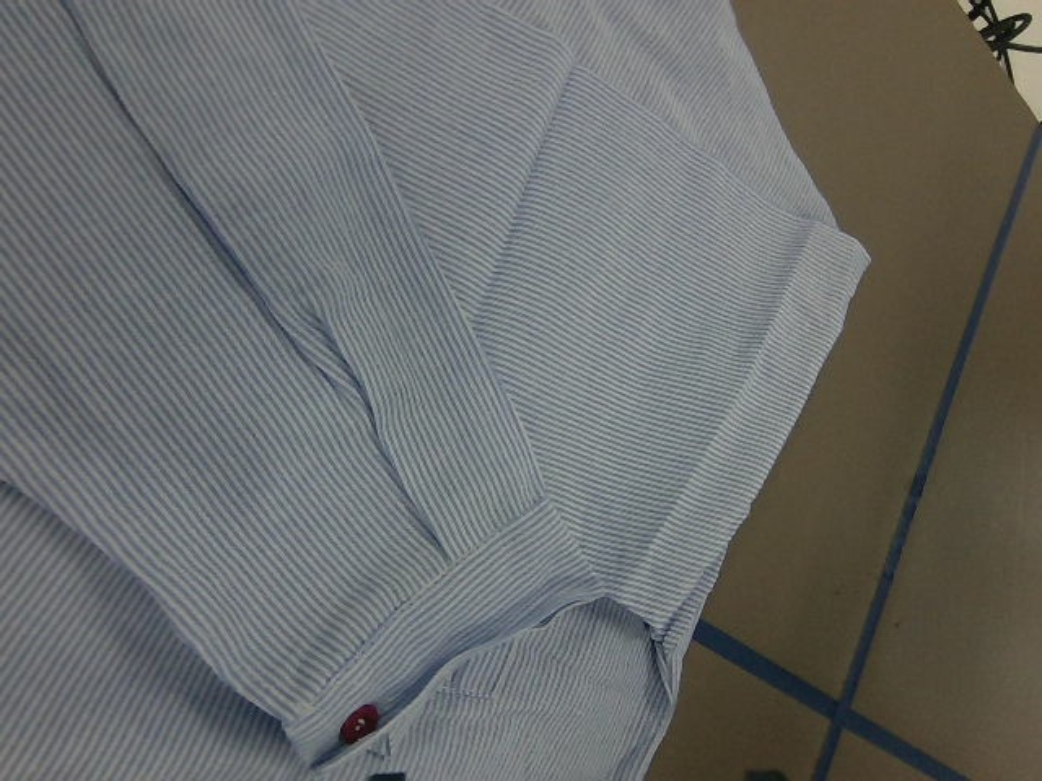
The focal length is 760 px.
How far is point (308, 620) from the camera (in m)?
0.235
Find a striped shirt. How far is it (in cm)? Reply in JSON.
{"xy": [420, 318], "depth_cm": 26.1}
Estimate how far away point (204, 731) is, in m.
0.223
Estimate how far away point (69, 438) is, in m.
0.207
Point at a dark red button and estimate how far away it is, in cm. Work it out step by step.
Location: (363, 723)
Endpoints: (341, 734), (377, 713)
Apparent size = sqrt((377 - 341)**2 + (734 - 713)**2) = 42 px
True size ~ 1.2 cm
Depth = focal length * true size / apparent size = 760 * 1.2 / 42 = 21.7 cm
